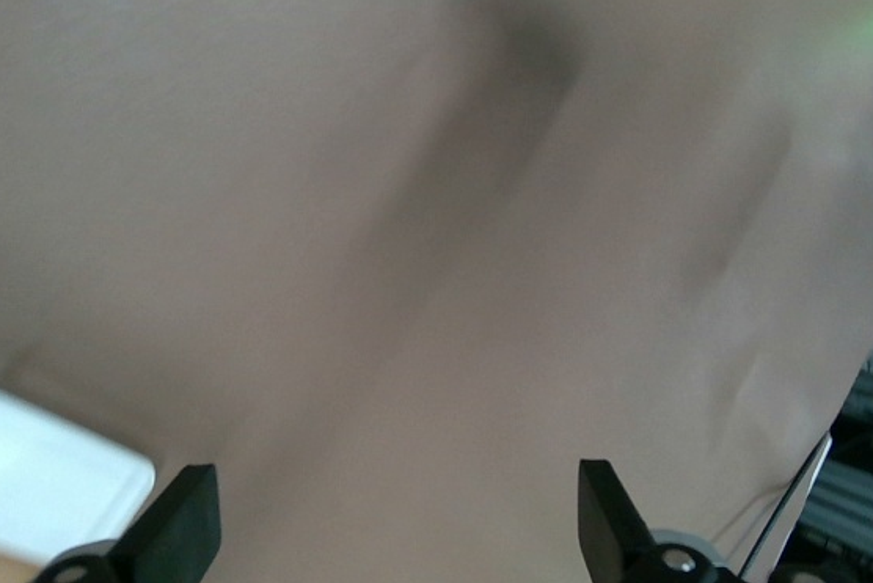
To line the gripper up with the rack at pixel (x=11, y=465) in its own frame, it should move 21.6cm left and 6.8cm down.
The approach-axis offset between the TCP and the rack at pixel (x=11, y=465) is 14.8cm.
